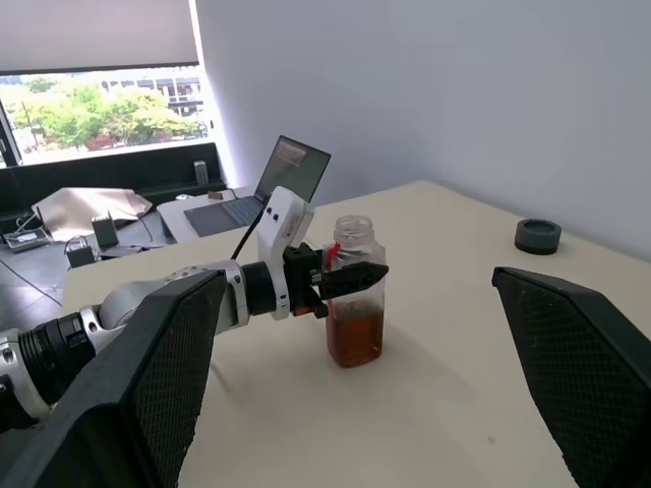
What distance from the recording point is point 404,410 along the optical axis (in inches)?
14.46

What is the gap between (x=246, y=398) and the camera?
1.272 feet

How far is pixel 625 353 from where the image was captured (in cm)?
6.2

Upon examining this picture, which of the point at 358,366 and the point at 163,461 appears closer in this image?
the point at 163,461

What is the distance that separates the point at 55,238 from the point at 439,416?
1.642m

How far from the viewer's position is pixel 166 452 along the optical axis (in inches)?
2.62

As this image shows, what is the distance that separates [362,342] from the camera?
1.363 feet

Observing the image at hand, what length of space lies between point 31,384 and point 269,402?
7.58 inches

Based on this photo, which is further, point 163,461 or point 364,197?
point 364,197

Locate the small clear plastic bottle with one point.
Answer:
[357,297]

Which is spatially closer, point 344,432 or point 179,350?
point 179,350

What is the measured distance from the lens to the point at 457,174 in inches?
32.27

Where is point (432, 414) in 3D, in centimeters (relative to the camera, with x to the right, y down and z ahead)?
(10.1, 15.5, 36.3)

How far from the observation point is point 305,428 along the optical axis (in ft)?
1.165

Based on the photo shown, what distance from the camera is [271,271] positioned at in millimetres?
336

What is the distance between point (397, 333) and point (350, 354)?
7.3 cm

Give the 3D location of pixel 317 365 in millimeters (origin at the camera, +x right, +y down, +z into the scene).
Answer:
(-3, 128, 421)

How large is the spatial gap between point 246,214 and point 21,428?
2.405 feet
